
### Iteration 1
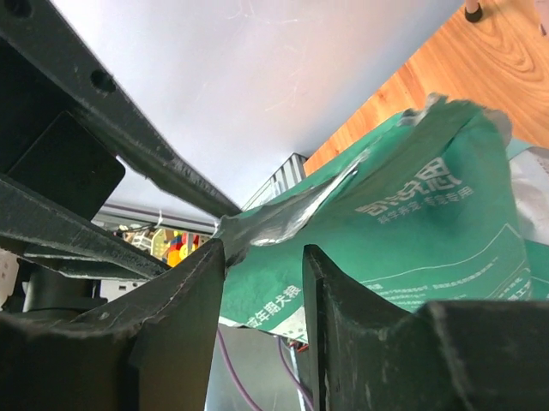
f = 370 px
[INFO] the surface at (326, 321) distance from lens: 7 centimeters
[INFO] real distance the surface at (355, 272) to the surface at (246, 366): 64 centimeters
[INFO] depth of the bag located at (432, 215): 14 centimeters

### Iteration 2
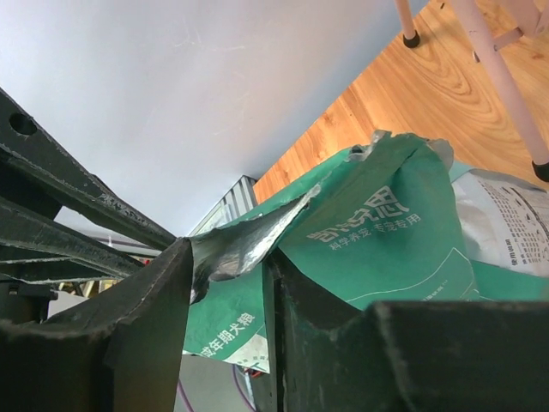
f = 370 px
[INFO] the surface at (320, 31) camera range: 55 centimeters

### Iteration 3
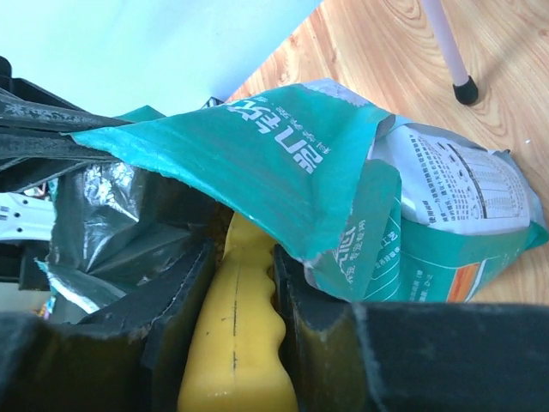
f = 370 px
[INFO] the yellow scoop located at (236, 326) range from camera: 8 centimeters
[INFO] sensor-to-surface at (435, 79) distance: 41 centimeters
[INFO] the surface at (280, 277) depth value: 10 centimeters

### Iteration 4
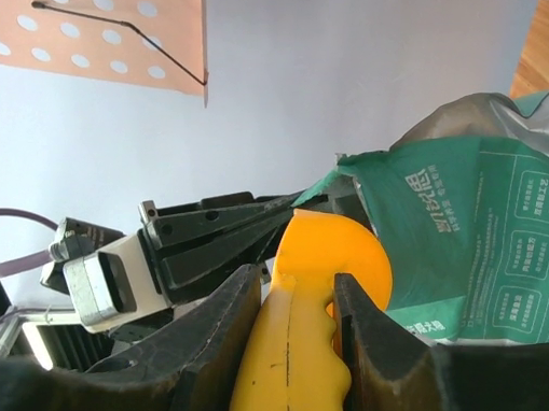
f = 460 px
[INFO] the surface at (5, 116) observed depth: 79 centimeters

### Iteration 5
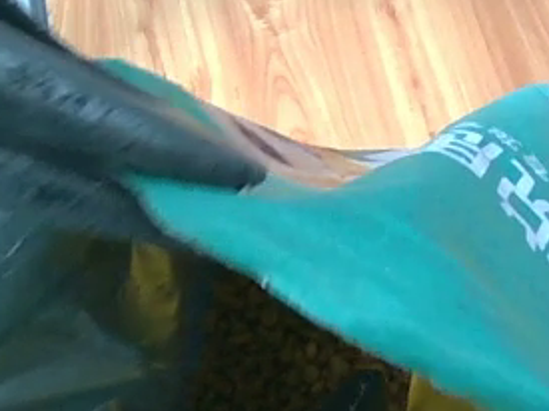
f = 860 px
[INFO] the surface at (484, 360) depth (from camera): 9 centimeters
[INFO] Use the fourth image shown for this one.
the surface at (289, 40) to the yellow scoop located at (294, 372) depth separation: 62 centimeters
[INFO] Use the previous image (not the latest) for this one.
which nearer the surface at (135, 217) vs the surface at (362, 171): the surface at (362, 171)
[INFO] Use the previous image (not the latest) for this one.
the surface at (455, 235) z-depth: 25 centimeters
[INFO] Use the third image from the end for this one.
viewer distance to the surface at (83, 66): 62 centimeters
